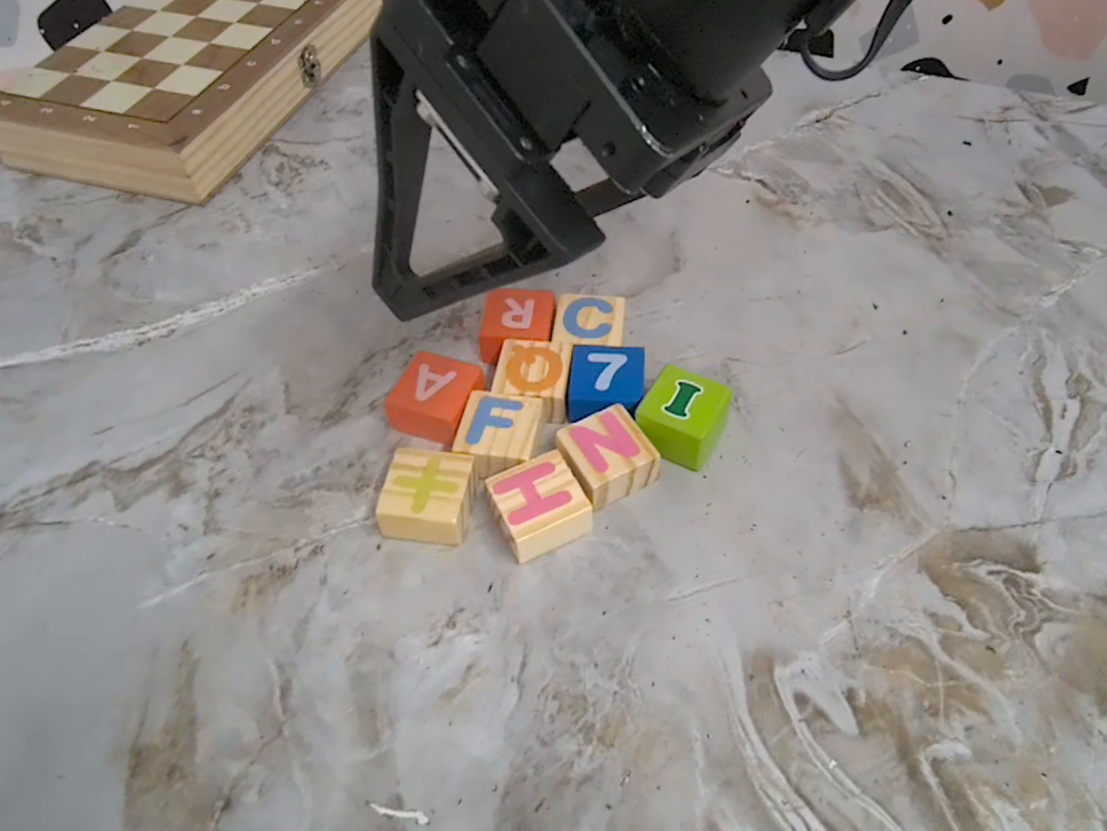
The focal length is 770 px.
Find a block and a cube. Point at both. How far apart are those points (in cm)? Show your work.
Block: at (687, 403), depth: about 29.6 cm
Cube: at (428, 398), depth: about 30.1 cm
Gap across the image: about 10.1 cm
Depth gap = 30.1 - 29.6 = 0.5 cm
Total distance = sqrt(gap across the image^2 + depth gap^2) = sqrt(10.1^2 + 0.5^2) = 10.1 cm
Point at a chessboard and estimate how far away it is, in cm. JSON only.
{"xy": [176, 84], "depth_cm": 41.1}
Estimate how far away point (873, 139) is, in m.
0.45
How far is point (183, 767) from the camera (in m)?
0.23
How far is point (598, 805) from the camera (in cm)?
22.8
